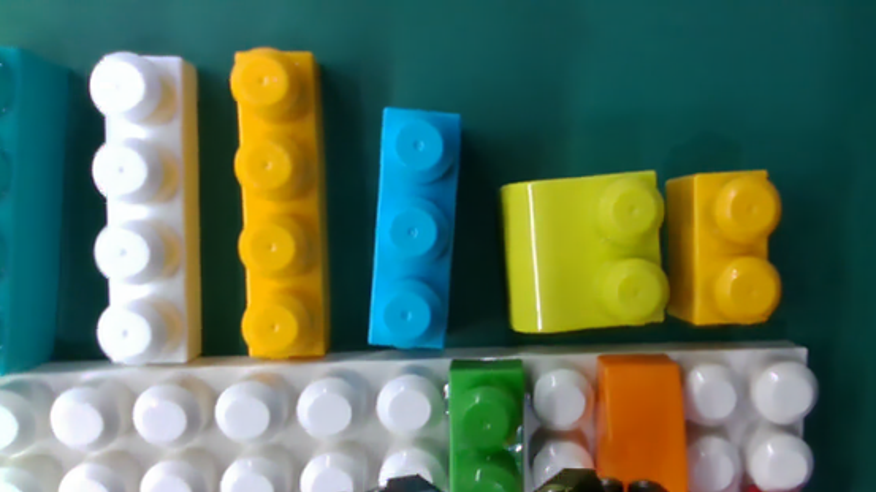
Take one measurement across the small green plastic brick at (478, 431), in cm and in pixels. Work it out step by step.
Real size ~ 2.7 cm
Endpoints: (450, 431), (517, 431)
Apparent size = 517 - 450 = 67 px
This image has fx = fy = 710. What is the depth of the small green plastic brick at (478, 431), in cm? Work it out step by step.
Distance from the camera = focal length * real size / apparent size = 710 * 2.7 / 67 = 28.6 cm
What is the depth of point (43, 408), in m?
0.298
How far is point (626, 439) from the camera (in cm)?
29.3
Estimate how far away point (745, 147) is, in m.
0.337
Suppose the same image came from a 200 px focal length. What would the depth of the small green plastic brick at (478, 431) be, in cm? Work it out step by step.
Distance from the camera = focal length * real size / apparent size = 200 * 2.7 / 67 = 8.1 cm
